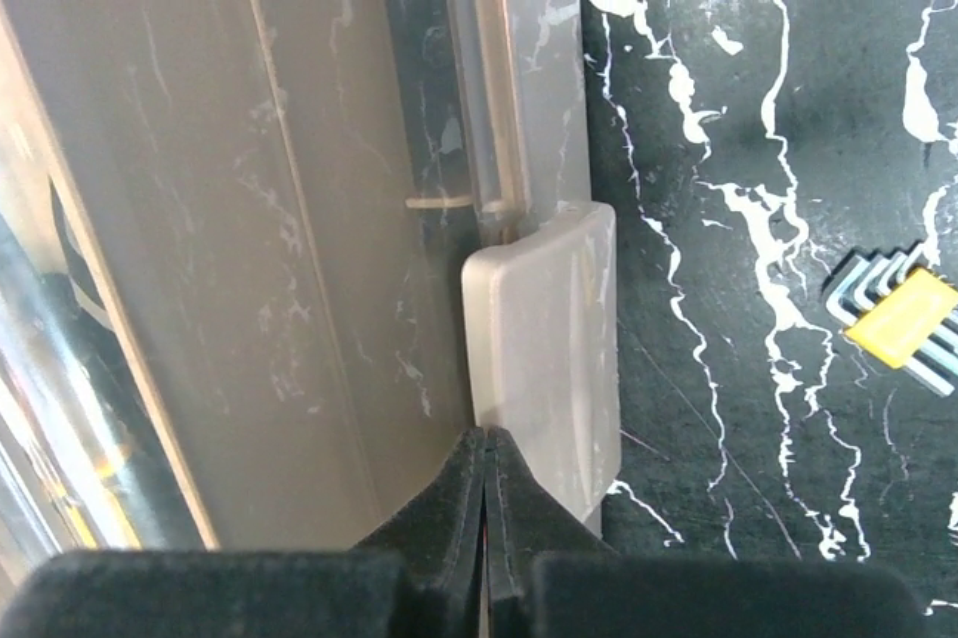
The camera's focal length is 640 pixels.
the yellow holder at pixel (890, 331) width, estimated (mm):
20
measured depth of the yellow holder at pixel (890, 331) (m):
0.23
